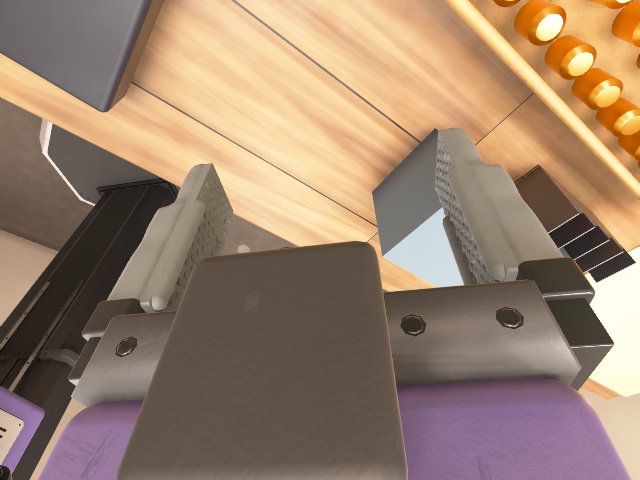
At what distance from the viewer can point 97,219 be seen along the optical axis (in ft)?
3.222

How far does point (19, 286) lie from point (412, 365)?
192.6 centimetres

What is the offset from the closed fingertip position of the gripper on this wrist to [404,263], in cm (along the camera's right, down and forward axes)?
(9.8, 5.7, 26.0)

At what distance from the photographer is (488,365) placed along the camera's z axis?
60mm

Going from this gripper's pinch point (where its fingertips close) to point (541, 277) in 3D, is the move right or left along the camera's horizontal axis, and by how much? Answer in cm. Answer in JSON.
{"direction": "right", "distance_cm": 4.8}

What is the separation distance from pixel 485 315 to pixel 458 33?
39.2 cm

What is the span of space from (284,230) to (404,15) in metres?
0.326

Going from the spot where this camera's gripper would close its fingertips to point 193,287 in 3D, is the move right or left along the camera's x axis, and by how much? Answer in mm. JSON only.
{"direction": "left", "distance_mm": 23}

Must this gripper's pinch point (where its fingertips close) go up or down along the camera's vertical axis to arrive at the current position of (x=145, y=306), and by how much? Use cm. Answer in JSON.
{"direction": "down", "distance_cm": 4.8}

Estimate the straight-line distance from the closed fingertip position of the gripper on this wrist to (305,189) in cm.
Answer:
35.0

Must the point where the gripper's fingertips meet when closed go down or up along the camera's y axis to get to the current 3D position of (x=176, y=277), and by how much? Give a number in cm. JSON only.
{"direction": "down", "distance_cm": 4.1}

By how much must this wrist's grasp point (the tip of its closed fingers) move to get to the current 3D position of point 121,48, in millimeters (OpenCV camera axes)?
(-189, -150, 172)

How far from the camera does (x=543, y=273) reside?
0.266 feet

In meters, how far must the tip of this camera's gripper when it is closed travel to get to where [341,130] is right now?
0.305

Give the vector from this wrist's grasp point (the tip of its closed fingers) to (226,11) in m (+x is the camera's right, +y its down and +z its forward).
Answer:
(-0.097, -0.202, 0.198)

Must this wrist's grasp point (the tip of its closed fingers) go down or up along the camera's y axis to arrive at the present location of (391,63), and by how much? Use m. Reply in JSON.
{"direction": "up", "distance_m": 0.165}

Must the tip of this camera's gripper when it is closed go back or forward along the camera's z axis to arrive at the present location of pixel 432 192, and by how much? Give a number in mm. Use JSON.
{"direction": "forward", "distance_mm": 226}

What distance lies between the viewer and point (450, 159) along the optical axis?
12.6cm

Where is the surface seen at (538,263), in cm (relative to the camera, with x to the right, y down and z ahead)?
(5.2, 0.6, 8.3)

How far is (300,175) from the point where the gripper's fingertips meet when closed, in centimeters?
33.7
